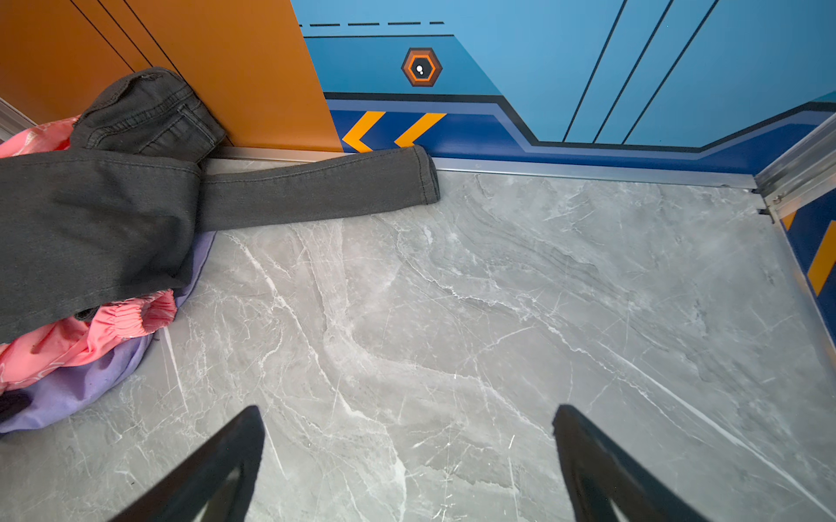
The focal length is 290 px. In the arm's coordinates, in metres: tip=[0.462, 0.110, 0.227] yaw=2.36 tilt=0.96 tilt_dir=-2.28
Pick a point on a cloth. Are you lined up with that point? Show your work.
Cloth: at (68, 390)
Spot straight below the gripper: (429, 420)
Error right in the picture ≈ -0.368 m
Error up in the picture ≈ 0.028 m
Picture right, in the arm's axes = (cos(yaw), sin(yaw)) = (cos(2.36), sin(2.36)) = (-0.710, 0.704)
Picture up, in the arm's axes = (-sin(yaw), cos(yaw)) = (-0.704, -0.710)
Move = error right × picture right + error up × picture up = -0.368 × (-0.710, 0.704) + 0.028 × (-0.704, -0.710) = (0.242, -0.279) m
New position = tip + move = (0.462, 0.110) + (0.242, -0.279) = (0.704, -0.169) m
Distance to move = √(0.242² + (-0.279)²) = 0.369 m
Lined up (within 0.02 m)? 0.369 ≥ 0.02, so no
